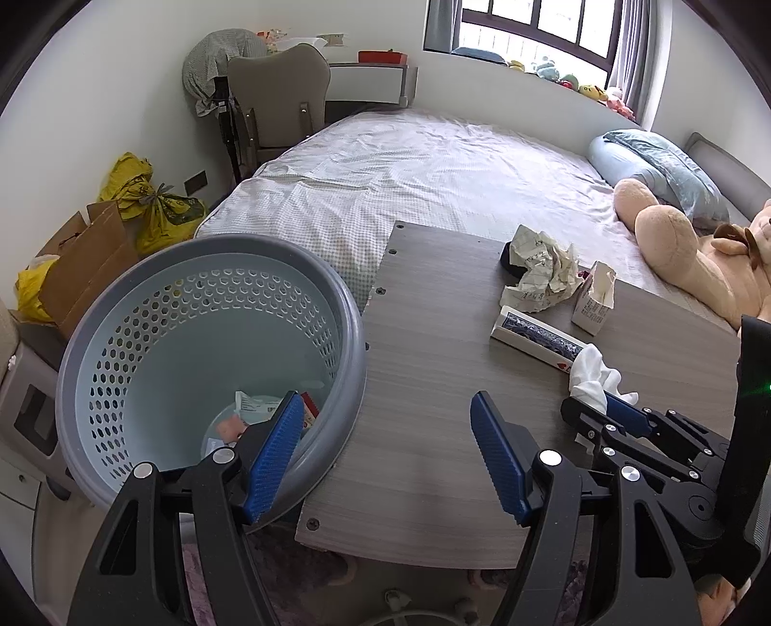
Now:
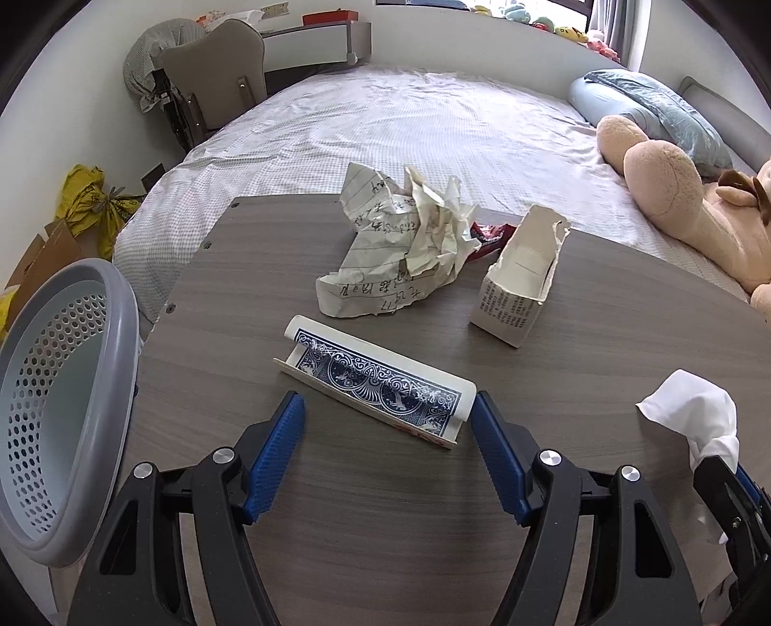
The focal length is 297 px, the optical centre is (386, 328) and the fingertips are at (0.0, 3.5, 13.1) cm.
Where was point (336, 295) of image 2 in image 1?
[517, 298]
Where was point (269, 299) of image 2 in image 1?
[452, 295]
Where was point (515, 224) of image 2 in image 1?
[588, 271]
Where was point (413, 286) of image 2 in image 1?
[548, 299]
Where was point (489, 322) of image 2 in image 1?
[584, 320]
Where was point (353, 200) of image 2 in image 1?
[522, 247]
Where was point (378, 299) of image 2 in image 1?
[536, 303]
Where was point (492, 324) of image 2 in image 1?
[585, 321]
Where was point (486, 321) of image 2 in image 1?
[582, 320]
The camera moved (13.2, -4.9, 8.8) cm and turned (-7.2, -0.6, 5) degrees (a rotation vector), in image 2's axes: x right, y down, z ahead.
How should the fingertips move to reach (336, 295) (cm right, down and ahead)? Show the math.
In image 1: (517, 298)
Lens distortion: too large to triangulate
Depth ≈ 13.8 cm
Right of the camera = (x − centre x) × depth / focal length = (336 − 386) × 13.8 / 297 = -2.3 cm
Down from the camera = (y − centre y) × depth / focal length = (295 − 328) × 13.8 / 297 = -1.5 cm
Offset = (right, down, depth) − fingertips = (-2.3, -1.5, 13.8) − (0.0, 3.5, 13.1) = (-2.3, -5.0, 0.7) cm
Between the fingers? no
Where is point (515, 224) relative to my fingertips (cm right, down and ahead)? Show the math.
In image 1: (588, 271)
Lens distortion: too large to triangulate
Depth ≈ 19.3 cm
Right of the camera ≈ 9.4 cm
Down from the camera ≈ -7.7 cm
Offset = (right, down, depth) − fingertips = (9.4, -7.7, 19.3) − (0.0, 3.5, 13.1) = (9.4, -11.2, 6.2) cm
Between the fingers? no
